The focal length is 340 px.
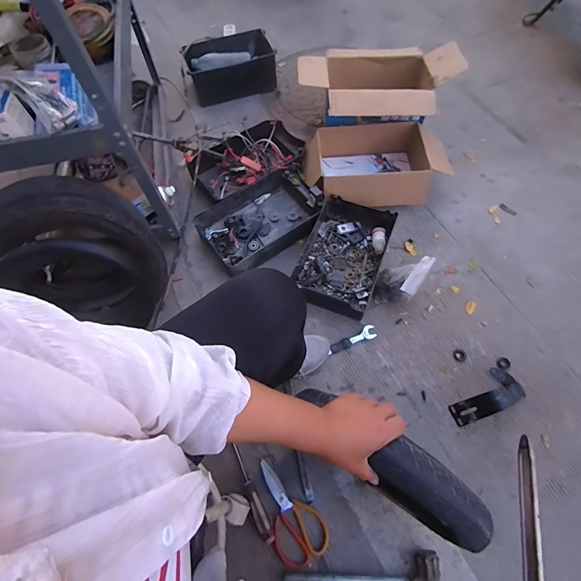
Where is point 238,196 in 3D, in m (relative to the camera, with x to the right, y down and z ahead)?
(-0.160, -0.289, 1.027)

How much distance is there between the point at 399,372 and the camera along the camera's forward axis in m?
0.838

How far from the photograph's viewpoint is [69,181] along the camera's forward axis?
714mm

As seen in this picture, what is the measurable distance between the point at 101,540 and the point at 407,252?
3.130 ft

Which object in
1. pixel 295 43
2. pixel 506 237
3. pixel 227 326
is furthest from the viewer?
pixel 295 43

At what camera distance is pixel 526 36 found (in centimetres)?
155.3

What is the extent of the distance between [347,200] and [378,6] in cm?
148.5

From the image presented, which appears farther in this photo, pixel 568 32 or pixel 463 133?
pixel 568 32

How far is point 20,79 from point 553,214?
1.412 metres

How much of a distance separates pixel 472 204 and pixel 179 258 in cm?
93.4

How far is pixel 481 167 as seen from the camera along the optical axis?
1142mm

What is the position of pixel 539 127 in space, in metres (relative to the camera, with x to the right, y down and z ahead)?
(0.914, -0.600, 1.231)

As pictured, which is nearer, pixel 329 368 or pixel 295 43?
pixel 329 368

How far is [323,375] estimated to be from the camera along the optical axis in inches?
33.09

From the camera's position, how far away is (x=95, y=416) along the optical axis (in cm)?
21.5

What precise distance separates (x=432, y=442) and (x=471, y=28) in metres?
1.876

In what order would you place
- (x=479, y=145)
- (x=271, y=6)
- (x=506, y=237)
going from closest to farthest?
(x=506, y=237), (x=479, y=145), (x=271, y=6)

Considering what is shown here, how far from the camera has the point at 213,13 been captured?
1.661 meters

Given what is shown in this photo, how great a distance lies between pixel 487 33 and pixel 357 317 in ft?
5.352

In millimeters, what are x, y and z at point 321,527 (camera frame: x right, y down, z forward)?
(65, 494, 698)

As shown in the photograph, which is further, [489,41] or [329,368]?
[489,41]

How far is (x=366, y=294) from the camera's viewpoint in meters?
0.911

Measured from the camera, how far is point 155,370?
1.010 feet
